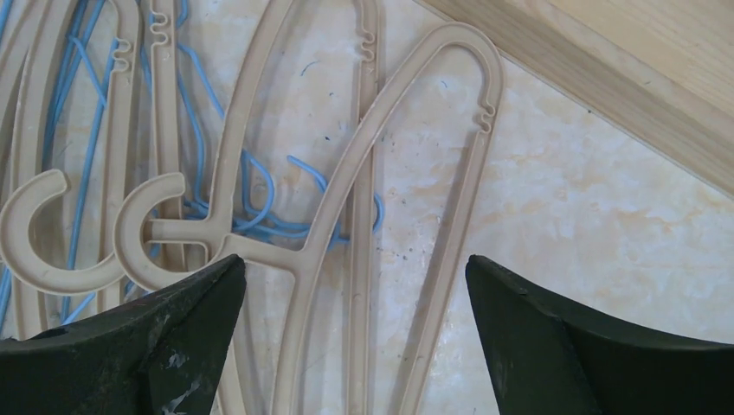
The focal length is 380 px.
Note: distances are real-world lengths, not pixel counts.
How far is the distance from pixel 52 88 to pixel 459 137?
30.0 centimetres

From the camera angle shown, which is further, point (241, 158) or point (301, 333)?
point (241, 158)

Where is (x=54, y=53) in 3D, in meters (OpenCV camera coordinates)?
(-0.218, -0.109, 0.258)

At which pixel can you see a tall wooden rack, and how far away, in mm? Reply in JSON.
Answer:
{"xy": [640, 78], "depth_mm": 256}

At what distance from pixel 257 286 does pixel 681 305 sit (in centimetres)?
33.9

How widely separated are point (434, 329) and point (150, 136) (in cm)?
25.8

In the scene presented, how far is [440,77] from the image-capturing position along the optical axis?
29.9 cm

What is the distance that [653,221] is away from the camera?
305 millimetres

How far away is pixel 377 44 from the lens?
0.971 feet

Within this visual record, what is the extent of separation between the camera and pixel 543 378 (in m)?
0.088

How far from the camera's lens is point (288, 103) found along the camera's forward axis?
28.8 centimetres

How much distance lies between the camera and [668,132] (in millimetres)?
281

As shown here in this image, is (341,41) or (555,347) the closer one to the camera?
(555,347)

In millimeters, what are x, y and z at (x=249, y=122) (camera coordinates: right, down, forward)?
(-90, -67, 285)

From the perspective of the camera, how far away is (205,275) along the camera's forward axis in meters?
0.115

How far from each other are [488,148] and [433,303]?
0.421 ft

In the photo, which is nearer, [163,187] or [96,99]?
[163,187]

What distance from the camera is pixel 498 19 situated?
0.272m
